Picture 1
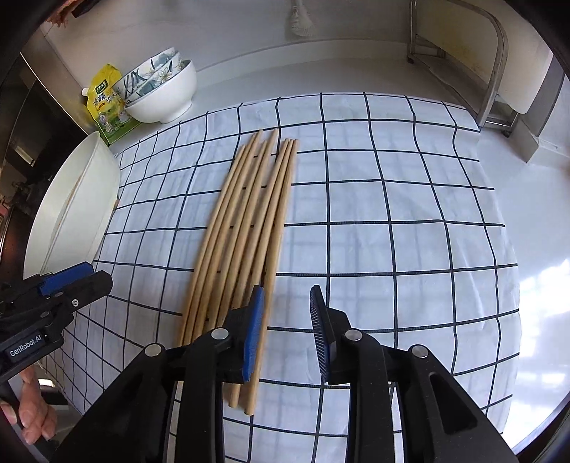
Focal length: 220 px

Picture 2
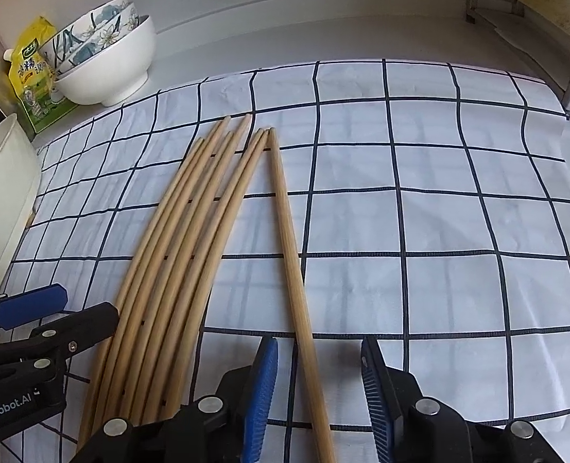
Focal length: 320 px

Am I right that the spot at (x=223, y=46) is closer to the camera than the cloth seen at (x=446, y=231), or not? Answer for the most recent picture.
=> Nope.
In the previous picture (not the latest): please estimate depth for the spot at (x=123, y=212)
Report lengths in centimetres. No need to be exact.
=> Roughly 23 cm.
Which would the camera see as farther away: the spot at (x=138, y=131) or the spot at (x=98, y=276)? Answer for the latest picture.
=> The spot at (x=138, y=131).
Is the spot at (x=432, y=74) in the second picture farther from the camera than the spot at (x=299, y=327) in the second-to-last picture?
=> Yep.
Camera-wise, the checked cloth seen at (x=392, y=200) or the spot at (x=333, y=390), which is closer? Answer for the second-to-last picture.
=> The spot at (x=333, y=390).
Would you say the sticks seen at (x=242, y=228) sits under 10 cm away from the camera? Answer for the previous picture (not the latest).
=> Nope.
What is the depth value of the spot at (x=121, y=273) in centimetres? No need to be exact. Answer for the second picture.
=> Roughly 18 cm.
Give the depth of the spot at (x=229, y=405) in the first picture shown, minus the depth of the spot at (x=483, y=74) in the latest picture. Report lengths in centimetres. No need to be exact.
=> -5 cm.
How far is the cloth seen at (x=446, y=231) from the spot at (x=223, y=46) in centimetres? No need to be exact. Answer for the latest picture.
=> Roughly 34 cm.
